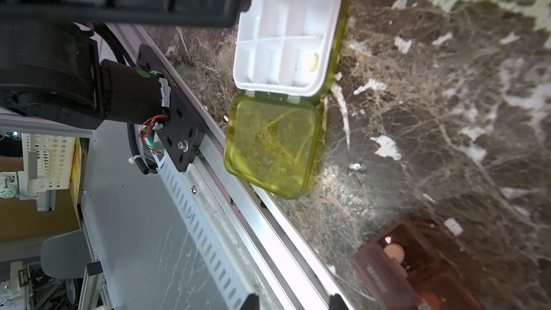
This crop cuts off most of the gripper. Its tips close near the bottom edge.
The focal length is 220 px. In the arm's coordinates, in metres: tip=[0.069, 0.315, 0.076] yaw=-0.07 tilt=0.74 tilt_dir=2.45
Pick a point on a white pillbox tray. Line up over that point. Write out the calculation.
White pillbox tray: at (286, 26)
Spot straight below the gripper: (354, 254)
Error right in the picture ≈ -0.042 m
Error up in the picture ≈ 0.148 m
Picture right, in the arm's axes = (cos(yaw), sin(yaw)) = (cos(-0.07), sin(-0.07)) = (0.998, -0.070)
Picture up, in the arm's axes = (-sin(yaw), cos(yaw)) = (0.070, 0.998)
Move = error right * picture right + error up * picture up = -0.042 * (0.998, -0.070) + 0.148 * (0.070, 0.998) = (-0.032, 0.151) m
Goal = tip + move = (0.069, 0.315) + (-0.032, 0.151) = (0.037, 0.466) m
Distance to move = sqrt((-0.032)^2 + 0.151^2) = 0.154 m
Lined up to begin with (within 0.02 m)? 0.154 >= 0.02, so no
